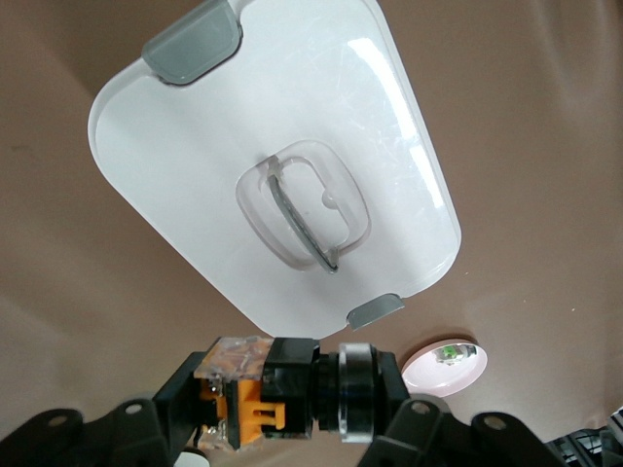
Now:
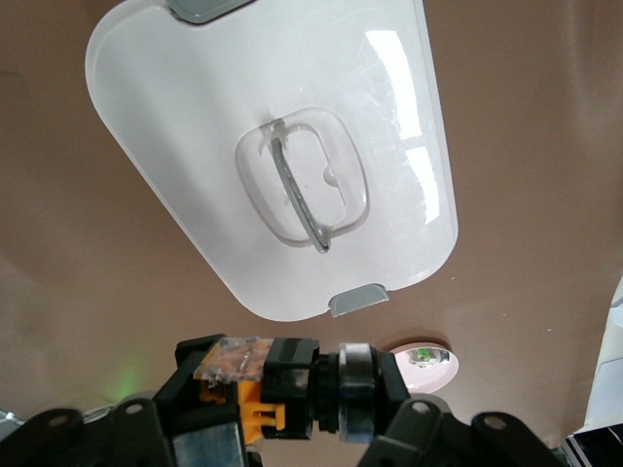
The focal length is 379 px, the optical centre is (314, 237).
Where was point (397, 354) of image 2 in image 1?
[423, 355]
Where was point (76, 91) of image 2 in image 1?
[81, 154]
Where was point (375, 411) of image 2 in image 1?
on the gripper
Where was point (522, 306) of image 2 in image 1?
[541, 291]
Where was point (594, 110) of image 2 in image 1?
[578, 91]
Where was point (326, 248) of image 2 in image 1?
[335, 268]
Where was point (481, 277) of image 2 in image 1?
[495, 268]
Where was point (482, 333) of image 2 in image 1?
[505, 322]
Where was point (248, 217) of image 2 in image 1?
[257, 249]
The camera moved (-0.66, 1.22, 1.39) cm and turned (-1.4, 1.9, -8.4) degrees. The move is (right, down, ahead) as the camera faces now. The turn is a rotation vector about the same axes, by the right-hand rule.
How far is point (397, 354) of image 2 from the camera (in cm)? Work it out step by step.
Match in image 1: (423, 355)
Lens distortion: small
Corrected for the turn = (423, 355) rotated by (1.4, -1.9, 8.4) degrees = (391, 358)
Parallax in x = 391 - 397 = -6 px, too small to triangulate
Depth ≈ 71.9 cm
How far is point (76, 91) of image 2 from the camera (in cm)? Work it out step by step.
Match in image 1: (81, 154)
Lens distortion: small
Corrected for the turn = (81, 154) rotated by (1.4, -1.9, 8.4) degrees = (78, 107)
Parallax in y = 107 - 91 = 16 px
Pixels from centre = 107 - 237 = -130 px
Depth = (focal length · move down - pixels from centre · move ahead) / parallax = (379 · 1.22 - (-130) · 1.39) / 16 = (462.38 - (-180.7)) / 16 = 643.08 / 16 = 40.2 cm
